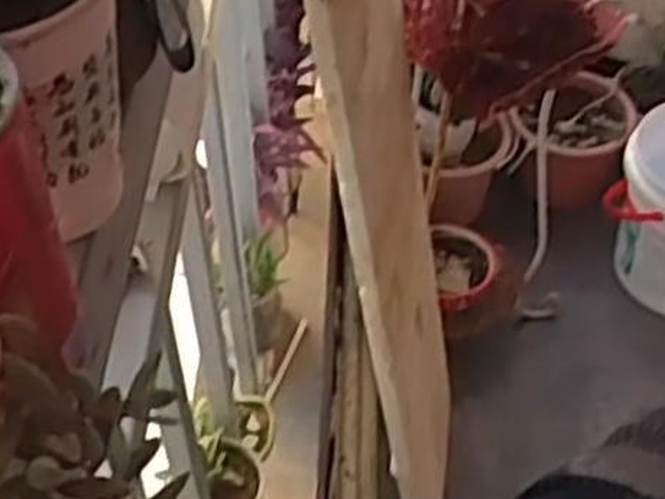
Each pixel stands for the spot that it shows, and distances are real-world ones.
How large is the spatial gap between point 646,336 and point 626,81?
0.46 metres

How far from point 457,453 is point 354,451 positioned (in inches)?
5.88

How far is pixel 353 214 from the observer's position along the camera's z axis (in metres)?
0.91

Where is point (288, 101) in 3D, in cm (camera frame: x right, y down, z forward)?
(-5.2, -17.3, 127.3)

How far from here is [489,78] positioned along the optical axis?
45.49 inches

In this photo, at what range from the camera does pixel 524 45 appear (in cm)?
114.3

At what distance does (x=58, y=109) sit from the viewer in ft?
1.19

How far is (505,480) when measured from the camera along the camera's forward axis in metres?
1.53

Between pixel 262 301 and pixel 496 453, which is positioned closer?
pixel 262 301

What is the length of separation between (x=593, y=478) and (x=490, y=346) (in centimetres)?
140.2

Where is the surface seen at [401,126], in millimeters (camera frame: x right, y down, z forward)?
(74, -132, 1163)

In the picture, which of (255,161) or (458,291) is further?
(458,291)

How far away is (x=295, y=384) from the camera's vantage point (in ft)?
4.39

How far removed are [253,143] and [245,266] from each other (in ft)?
0.46

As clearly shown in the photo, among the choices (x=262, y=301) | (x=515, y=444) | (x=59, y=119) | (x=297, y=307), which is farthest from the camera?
(x=515, y=444)

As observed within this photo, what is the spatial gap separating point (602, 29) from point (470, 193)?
0.57 m

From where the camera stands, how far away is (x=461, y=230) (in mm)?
1706

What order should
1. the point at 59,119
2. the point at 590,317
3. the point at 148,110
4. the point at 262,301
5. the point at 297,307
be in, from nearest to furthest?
1. the point at 59,119
2. the point at 148,110
3. the point at 262,301
4. the point at 297,307
5. the point at 590,317

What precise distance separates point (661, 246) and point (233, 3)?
881 millimetres

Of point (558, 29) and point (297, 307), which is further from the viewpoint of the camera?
point (297, 307)

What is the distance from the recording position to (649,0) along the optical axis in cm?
188.7

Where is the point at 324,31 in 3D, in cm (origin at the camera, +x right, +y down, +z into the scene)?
(-0.6, -15.7, 78.1)

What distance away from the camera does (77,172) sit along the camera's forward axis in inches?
15.30
